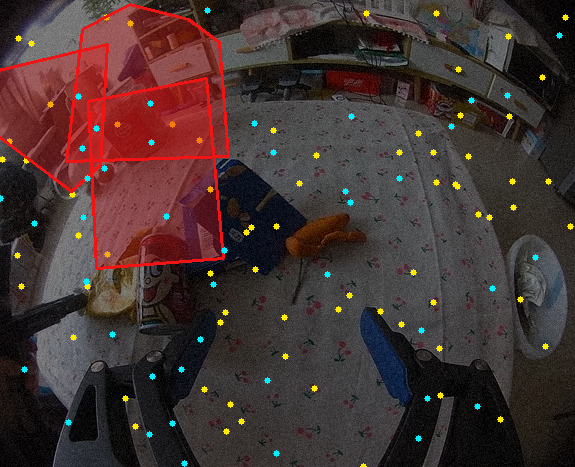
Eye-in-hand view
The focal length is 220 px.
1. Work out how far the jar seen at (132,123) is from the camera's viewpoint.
0.245 m
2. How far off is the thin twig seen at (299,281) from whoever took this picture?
0.193 m
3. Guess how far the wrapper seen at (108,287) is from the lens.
0.199 m
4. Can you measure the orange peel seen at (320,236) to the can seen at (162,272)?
0.140 m
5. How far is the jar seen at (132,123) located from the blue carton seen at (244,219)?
0.286 m
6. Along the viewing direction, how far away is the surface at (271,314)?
0.184 m
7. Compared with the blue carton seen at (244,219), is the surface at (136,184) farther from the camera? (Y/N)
Y
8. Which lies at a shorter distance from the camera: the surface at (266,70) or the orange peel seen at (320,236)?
The orange peel seen at (320,236)
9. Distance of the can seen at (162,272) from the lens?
0.163 m
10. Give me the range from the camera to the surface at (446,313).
0.160 m
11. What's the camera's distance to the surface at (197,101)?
1.031 m
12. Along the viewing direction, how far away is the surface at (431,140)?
0.252 m
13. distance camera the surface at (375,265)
0.190 m
